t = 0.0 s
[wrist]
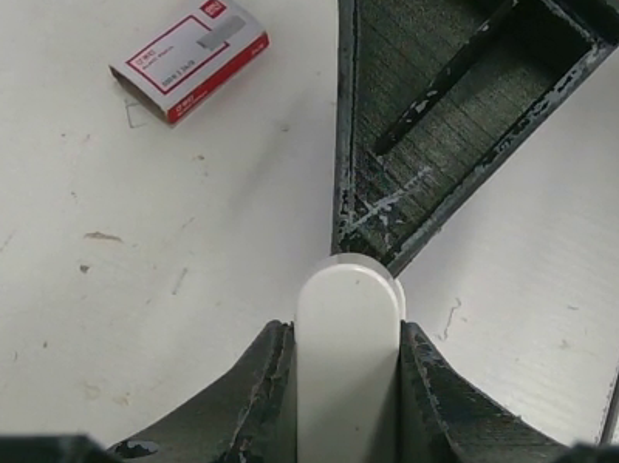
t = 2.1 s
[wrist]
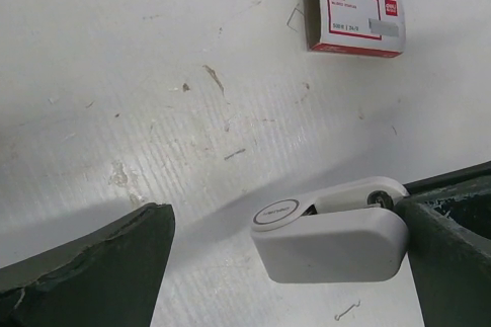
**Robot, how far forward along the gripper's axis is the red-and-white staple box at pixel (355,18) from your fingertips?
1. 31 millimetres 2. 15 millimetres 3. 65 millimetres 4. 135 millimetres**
4

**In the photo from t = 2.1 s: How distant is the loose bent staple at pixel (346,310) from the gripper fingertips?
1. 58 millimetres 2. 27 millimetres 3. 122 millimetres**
3

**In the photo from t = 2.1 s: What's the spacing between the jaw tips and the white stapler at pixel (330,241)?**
20 millimetres

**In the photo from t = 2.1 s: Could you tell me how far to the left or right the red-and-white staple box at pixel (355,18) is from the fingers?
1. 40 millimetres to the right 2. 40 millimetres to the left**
1

